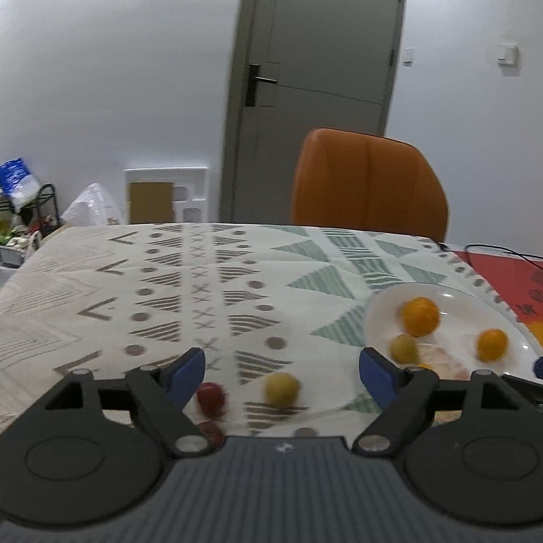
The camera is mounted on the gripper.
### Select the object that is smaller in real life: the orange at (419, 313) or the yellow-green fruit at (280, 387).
yellow-green fruit

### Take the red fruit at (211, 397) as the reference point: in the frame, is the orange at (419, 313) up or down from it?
up

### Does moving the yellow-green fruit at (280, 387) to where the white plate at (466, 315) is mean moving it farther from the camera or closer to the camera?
farther

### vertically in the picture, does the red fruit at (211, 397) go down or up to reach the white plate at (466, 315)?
up

